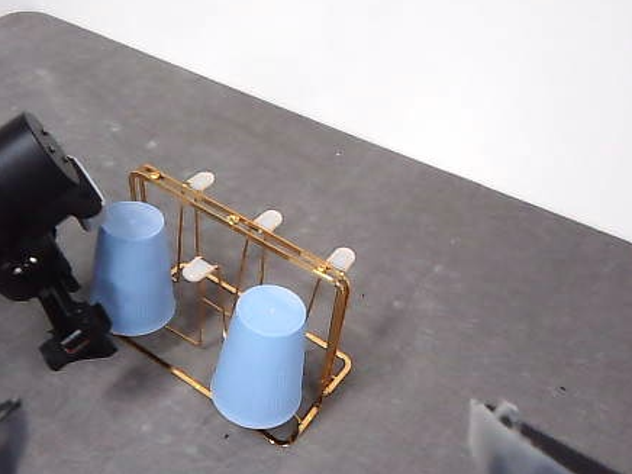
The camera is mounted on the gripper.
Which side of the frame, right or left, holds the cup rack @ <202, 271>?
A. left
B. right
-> A
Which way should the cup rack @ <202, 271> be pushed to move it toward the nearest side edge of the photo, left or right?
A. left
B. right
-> A
